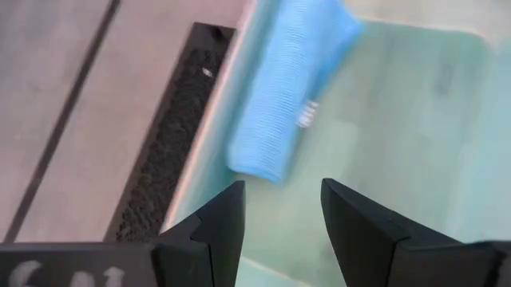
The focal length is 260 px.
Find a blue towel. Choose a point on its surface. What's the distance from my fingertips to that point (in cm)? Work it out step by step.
Where the fingertips would meet: at (281, 191), depth ≈ 11.0 cm
Blue towel: at (314, 30), depth ≈ 19.9 cm
Forward = object depth - fingertip depth = 19.9 - 11.0 = 8.9 cm
Right of the fingertips ≈ 3.4 cm
Down from the fingertips ≈ -10.8 cm
Straight-line distance = sqrt(forward^2 + right^2 + down^2) = sqrt(8.9^2 + 3.4^2 + (-10.8)^2) = 14.4 cm
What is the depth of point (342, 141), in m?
0.221
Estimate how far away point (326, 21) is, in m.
0.203
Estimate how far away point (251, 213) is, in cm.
22.6
